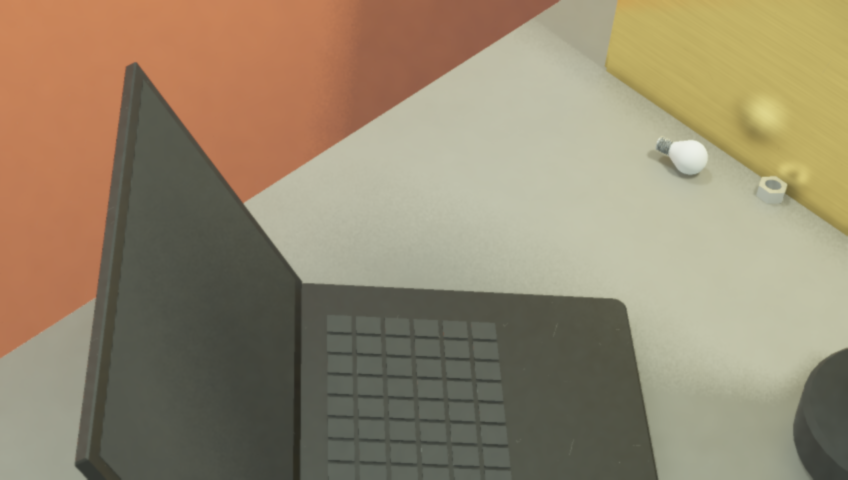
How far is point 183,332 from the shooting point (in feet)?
3.55

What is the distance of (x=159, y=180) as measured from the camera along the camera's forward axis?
3.721 ft

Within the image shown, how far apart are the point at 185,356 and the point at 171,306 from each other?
30 mm

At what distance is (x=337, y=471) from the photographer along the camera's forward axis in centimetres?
116.3

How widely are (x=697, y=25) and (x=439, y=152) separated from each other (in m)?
0.21

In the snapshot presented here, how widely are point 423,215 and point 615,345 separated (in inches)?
7.26

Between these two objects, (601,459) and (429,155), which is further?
(429,155)

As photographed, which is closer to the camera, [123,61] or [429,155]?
[429,155]

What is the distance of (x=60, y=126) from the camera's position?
4.965ft

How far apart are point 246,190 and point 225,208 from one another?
1.854 feet

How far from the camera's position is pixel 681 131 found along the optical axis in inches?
58.72

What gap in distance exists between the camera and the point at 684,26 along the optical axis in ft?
4.79

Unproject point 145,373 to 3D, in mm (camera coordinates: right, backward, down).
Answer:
(-146, -1015, 70)

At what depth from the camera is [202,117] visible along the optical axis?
1664mm

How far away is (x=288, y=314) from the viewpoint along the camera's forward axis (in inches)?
48.98

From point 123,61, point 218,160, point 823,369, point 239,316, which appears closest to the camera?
point 239,316

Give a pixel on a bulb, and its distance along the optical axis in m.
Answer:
(684, 154), 1.434 m

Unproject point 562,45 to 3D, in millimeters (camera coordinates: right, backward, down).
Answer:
(112, -1566, -157)
